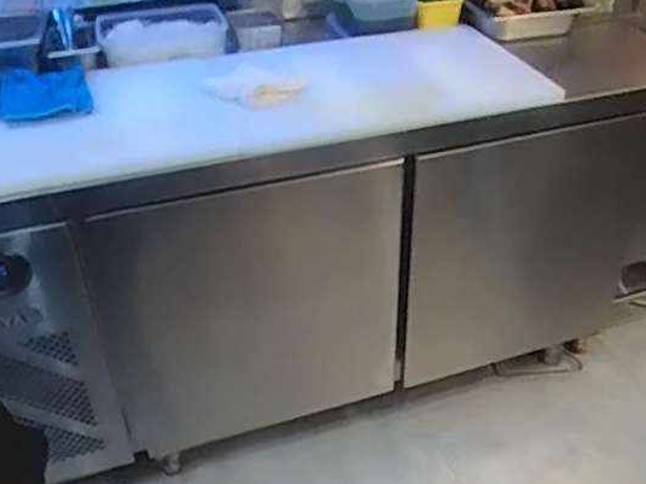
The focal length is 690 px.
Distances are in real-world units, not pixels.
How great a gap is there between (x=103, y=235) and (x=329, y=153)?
0.59m

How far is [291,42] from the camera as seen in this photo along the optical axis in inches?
57.98

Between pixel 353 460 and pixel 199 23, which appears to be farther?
pixel 353 460

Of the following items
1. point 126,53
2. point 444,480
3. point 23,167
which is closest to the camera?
point 23,167

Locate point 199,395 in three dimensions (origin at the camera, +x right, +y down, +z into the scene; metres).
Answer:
(-0.279, 0.348, 1.582)

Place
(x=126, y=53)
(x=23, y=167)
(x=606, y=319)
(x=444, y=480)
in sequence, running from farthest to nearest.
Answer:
(x=606, y=319)
(x=444, y=480)
(x=126, y=53)
(x=23, y=167)

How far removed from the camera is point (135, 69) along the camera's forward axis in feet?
4.51

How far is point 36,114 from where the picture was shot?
4.059 ft

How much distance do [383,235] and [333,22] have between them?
515 millimetres

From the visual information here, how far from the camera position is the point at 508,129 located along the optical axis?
1.26 metres

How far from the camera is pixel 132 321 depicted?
1.53 metres

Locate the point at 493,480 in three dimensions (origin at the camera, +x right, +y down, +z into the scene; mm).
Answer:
(387, 543, 1574)

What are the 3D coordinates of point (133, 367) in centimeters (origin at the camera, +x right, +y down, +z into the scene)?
(-41.2, 27.3, 151.9)

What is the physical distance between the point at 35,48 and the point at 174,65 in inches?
10.21

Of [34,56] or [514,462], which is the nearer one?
[34,56]

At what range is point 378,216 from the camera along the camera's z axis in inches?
59.90

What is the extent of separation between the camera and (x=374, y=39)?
1.50 meters

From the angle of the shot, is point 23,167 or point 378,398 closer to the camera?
point 23,167

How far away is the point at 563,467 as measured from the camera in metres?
1.59

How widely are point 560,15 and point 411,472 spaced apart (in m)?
1.07

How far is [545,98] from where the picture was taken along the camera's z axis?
1.32 meters

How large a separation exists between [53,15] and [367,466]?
121.9 cm

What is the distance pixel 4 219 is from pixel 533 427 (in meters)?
1.23
